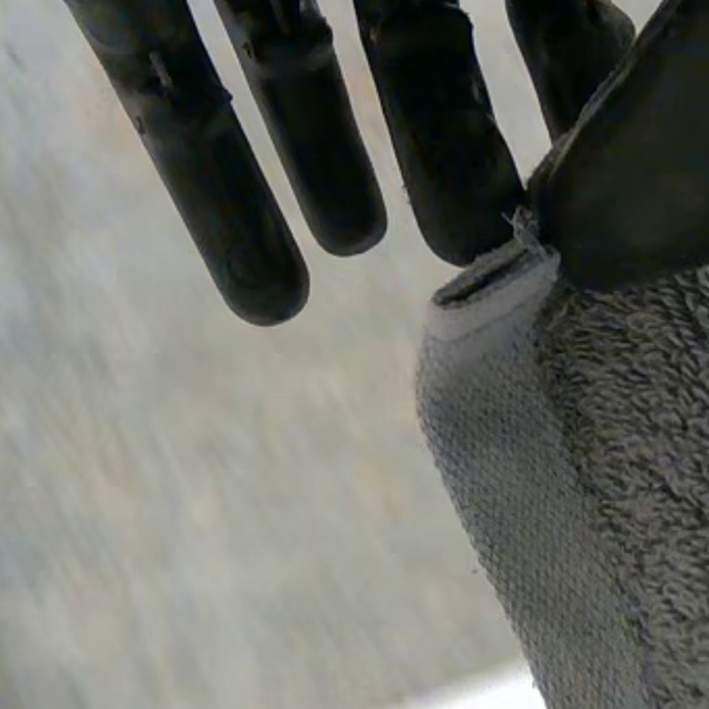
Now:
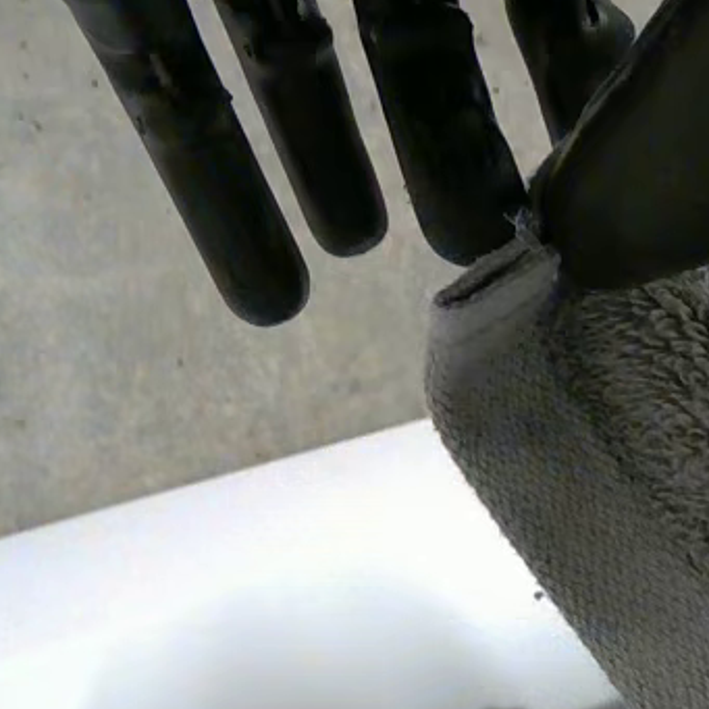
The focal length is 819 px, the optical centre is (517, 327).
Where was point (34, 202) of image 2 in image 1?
[215, 515]
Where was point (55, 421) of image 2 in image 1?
[235, 692]
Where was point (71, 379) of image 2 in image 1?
[247, 656]
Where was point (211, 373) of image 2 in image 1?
[358, 640]
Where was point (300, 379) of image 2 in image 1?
[432, 638]
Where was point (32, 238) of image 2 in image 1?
[214, 544]
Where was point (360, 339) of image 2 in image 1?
[481, 600]
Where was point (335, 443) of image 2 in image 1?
[464, 692]
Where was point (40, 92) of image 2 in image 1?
[217, 427]
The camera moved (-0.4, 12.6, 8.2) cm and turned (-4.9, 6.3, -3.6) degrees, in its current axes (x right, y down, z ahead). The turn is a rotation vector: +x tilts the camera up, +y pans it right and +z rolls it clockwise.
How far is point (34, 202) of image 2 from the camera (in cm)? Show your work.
Match in image 1: (215, 515)
Lens distortion: small
With the camera's turn undone = (215, 515) rotated by (4.9, -6.3, 3.6) degrees = (104, 427)
Shift in y = 427 - 202 = 225 px
Pixels from centre = 427 - 327 = 100 px
Depth = (focal length * move down - pixels from centre * move ahead) / shift = (819 * 12.6 - 100 * 8.2) / 225 = (10319.4 - 820) / 225 = 9499.4 / 225 = 42.2 cm
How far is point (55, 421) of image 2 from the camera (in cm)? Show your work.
Match in image 1: (235, 692)
Lens distortion: small
With the camera's turn undone = (235, 692) rotated by (4.9, -6.3, 3.6) degrees = (120, 604)
Shift in y = 604 - 421 = 183 px
Pixels from centre = 604 - 327 = 277 px
Depth = (focal length * move down - pixels from centre * move ahead) / shift = (819 * 12.6 - 277 * 8.2) / 183 = (10319.4 - 2271.4) / 183 = 8048 / 183 = 44.0 cm
